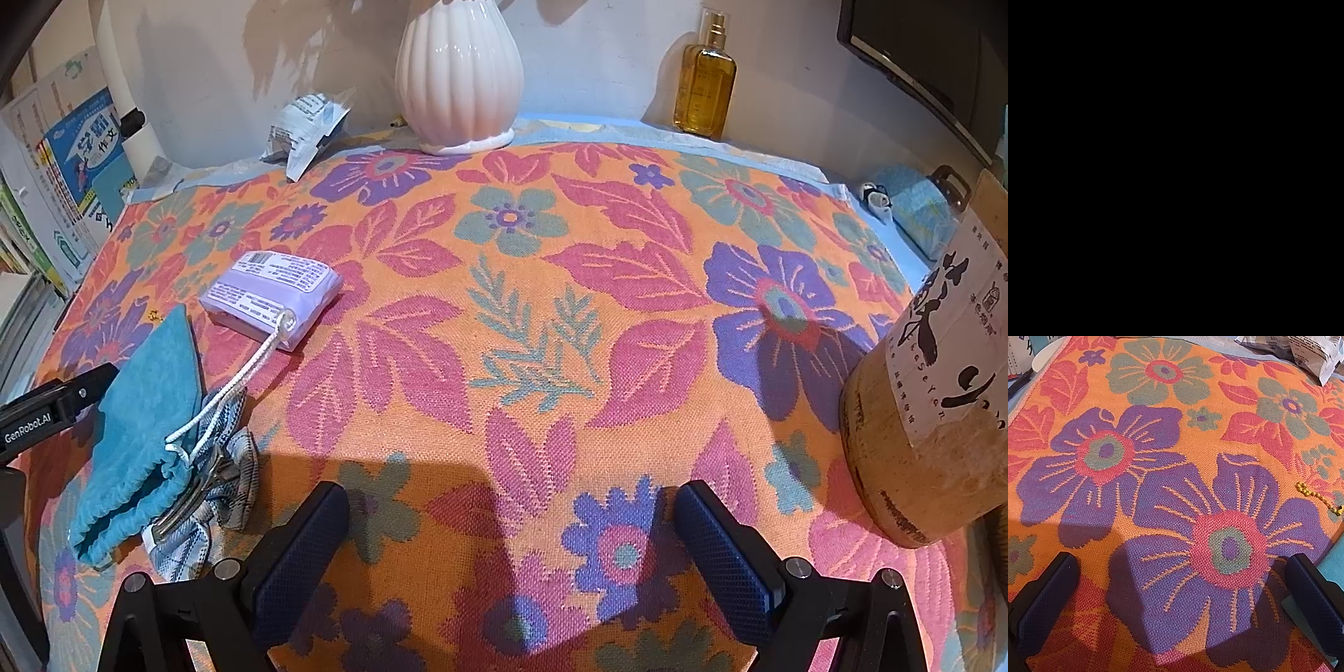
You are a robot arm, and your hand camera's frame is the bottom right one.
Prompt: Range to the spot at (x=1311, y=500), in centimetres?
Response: about 12.9 cm

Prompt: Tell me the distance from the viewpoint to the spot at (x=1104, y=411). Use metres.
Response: about 0.170 m

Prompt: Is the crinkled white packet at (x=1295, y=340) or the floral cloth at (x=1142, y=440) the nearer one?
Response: the floral cloth

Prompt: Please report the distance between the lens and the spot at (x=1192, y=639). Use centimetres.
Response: about 9.3 cm

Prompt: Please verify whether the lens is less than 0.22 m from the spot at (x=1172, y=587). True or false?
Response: true

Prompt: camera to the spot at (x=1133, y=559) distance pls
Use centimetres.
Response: about 11.2 cm

